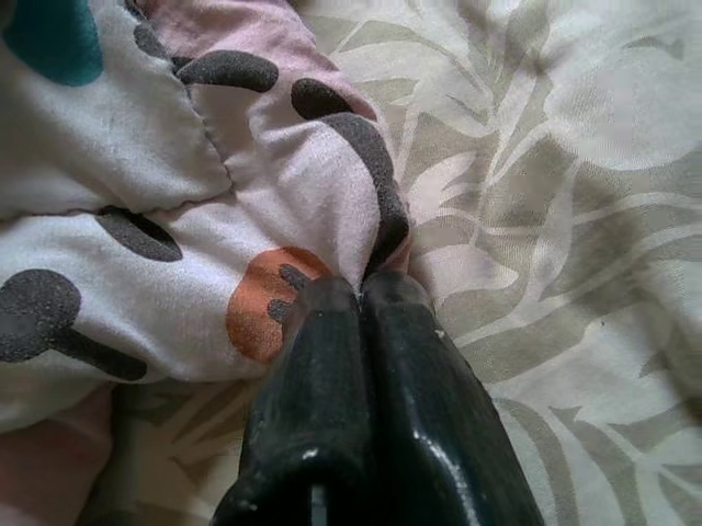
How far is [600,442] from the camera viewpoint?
9.0cm

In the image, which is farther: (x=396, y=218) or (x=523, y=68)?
(x=523, y=68)

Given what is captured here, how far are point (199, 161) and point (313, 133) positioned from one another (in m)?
0.03

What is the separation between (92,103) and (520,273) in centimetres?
10.2

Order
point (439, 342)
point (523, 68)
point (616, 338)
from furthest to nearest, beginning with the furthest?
1. point (523, 68)
2. point (616, 338)
3. point (439, 342)

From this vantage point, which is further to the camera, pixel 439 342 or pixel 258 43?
pixel 258 43

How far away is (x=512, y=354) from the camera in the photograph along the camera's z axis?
0.10 meters

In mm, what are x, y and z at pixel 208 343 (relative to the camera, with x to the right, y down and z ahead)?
(-30, 18, 92)

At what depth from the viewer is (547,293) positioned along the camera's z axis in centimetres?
10.2

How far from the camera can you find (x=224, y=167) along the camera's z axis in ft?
0.36

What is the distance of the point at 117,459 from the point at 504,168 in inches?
4.92

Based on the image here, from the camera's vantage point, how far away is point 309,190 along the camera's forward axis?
10.1cm

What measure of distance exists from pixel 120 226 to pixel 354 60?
80mm

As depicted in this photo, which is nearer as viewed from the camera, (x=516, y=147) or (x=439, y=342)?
(x=439, y=342)

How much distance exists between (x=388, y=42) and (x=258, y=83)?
4.7 centimetres

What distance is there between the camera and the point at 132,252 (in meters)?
0.09

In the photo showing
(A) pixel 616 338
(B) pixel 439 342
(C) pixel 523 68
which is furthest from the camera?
(C) pixel 523 68

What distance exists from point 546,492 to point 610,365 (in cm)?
3.0

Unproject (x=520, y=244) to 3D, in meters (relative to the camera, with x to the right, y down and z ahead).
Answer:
(0.042, -0.003, 0.106)

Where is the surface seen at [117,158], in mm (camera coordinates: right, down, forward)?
(-50, -21, 93)

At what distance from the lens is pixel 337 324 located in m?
0.08

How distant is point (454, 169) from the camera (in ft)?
0.37

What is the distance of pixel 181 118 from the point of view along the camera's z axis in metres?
0.10
